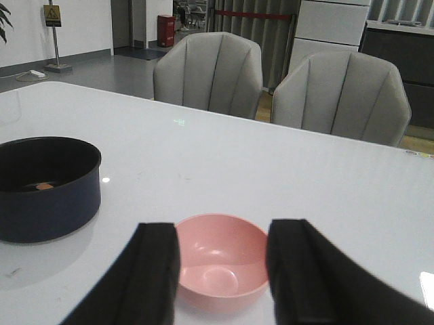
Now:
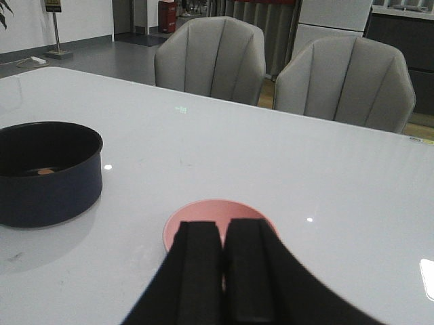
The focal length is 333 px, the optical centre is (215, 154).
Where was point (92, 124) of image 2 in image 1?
[91, 137]
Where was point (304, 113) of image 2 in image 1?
[302, 126]
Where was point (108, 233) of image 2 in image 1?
[106, 249]
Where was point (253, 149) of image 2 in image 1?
[251, 162]
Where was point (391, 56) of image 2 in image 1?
[386, 71]
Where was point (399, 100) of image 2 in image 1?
[394, 113]
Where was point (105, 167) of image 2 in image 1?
[103, 180]
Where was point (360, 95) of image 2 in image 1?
[356, 109]
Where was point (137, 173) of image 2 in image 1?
[135, 187]
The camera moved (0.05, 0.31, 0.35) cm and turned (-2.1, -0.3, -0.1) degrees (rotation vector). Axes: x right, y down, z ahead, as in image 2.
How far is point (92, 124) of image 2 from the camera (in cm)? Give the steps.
Match in image 1: (91, 137)
Lens distortion: small
Without the rotation = (91, 137) rotated by (2.1, 0.3, 0.1) degrees = (93, 125)
Disparity in x = 93 - 92 = 1 px, too small to triangulate
Estimated depth ≈ 76.1 cm
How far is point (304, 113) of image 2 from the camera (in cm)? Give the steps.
Match in image 1: (302, 126)
Lens distortion: small
Without the rotation = (302, 126) rotated by (2.1, 0.3, 0.1) degrees = (304, 114)
Disparity in y = 114 - 113 = 1 px, too small to triangulate
Estimated depth ≈ 130.8 cm
